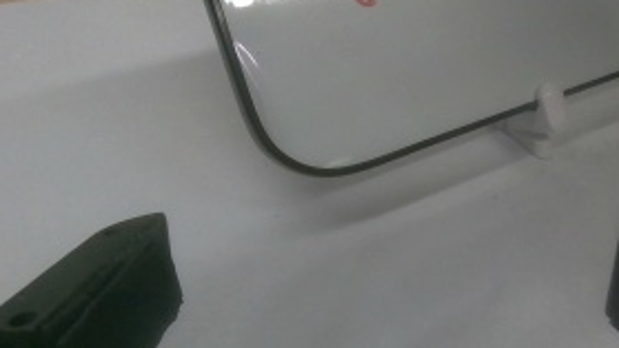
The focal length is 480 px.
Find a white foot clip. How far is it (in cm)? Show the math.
Position in the image: (535, 129)
Edge pixels: (522, 144), (564, 101)
Apparent size = √((564 - 522)² + (144 - 101)²) = 60 px
Actual size ≈ 2.7 cm
Depth = focal length · actual size / apparent size = 480 · 2.7 / 60 = 21.6 cm
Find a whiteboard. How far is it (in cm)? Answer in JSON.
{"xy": [398, 36], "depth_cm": 18.7}
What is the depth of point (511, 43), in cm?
20.8
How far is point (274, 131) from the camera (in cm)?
17.0
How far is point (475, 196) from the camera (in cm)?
21.4
